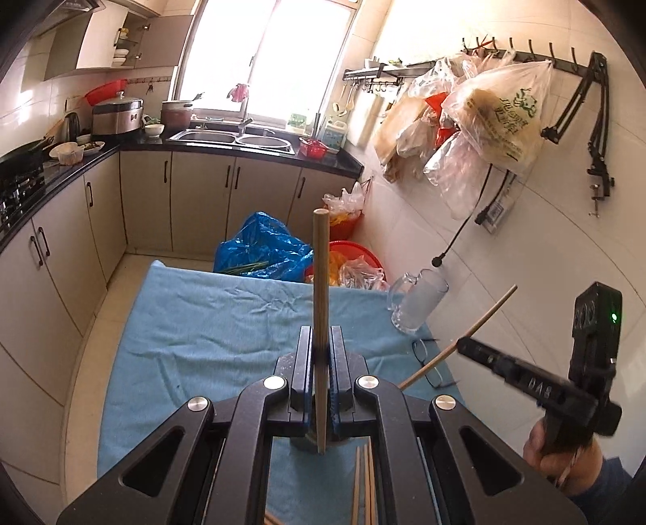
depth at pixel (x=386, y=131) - 37.4 in
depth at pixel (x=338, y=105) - 56.6 in
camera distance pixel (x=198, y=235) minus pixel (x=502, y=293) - 34.2 in
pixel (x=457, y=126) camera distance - 21.4 in
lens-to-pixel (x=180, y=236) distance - 53.8 in
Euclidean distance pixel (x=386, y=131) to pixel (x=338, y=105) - 28.8 in
